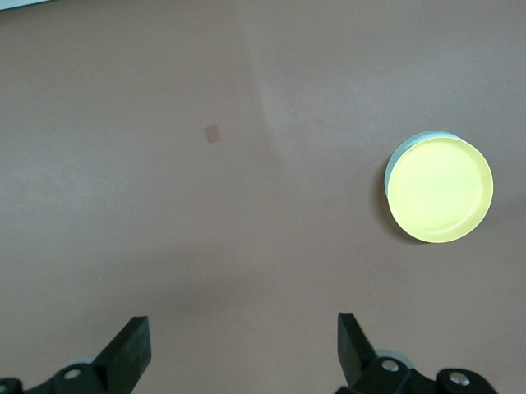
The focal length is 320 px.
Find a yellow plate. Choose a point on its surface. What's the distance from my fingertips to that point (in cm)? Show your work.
Where the fingertips would meet: at (245, 320), depth: about 16.4 cm
Yellow plate: at (440, 180), depth: about 57.7 cm
Ahead = object depth - fingertip depth = 57.7 - 16.4 = 41.3 cm
Right of the fingertips: about 33.0 cm
Down from the fingertips: about -9.8 cm
Distance = sqrt(ahead^2 + right^2 + down^2) = sqrt(41.3^2 + 33.0^2 + (-9.8)^2) = 53.8 cm
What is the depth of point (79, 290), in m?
0.597
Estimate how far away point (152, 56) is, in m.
0.559
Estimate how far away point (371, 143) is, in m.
0.575
